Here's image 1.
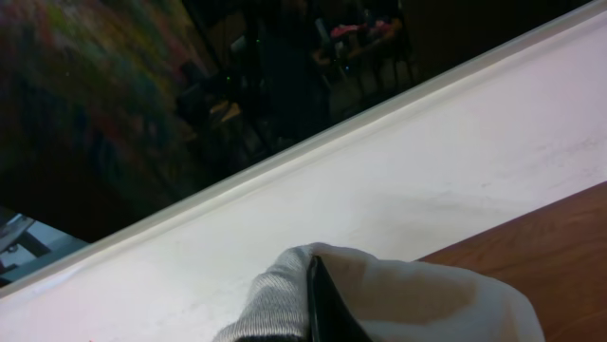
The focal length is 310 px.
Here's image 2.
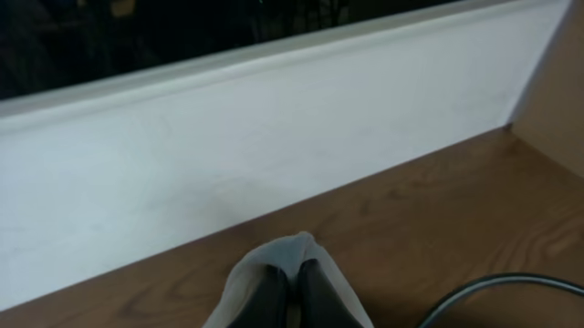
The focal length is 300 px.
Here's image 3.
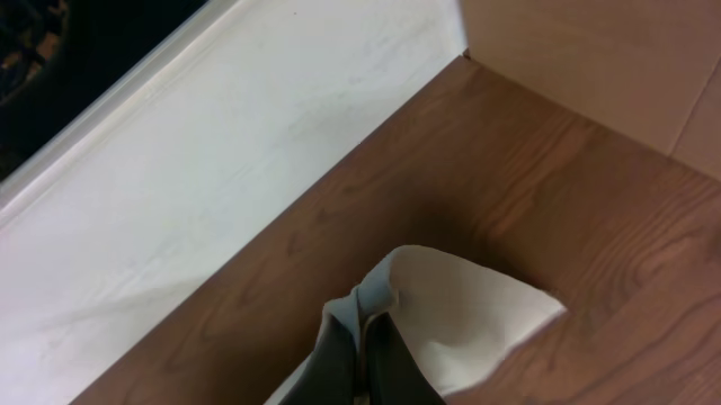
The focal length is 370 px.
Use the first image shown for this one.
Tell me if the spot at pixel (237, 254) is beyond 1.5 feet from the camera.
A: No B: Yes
B: Yes
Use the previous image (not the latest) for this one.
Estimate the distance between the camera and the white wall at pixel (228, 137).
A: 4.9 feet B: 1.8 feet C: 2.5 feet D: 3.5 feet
B: 1.8 feet
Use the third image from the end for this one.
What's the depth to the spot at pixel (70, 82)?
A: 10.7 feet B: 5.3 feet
B: 5.3 feet
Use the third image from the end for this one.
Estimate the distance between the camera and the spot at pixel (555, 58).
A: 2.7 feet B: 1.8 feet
B: 1.8 feet
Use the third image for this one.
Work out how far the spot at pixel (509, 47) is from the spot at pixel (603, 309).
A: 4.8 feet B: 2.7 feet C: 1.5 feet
C: 1.5 feet
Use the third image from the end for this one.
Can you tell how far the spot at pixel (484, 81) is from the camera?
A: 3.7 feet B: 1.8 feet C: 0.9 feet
B: 1.8 feet
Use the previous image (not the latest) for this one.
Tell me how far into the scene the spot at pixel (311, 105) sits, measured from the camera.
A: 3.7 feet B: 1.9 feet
B: 1.9 feet
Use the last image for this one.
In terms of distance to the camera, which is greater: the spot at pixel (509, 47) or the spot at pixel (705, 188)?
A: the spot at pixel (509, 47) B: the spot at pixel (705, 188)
A: the spot at pixel (509, 47)
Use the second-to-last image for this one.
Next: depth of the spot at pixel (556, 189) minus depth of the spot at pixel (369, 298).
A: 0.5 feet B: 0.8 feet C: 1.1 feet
A: 0.5 feet
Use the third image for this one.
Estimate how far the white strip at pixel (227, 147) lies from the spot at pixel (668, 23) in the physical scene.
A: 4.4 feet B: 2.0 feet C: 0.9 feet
B: 2.0 feet
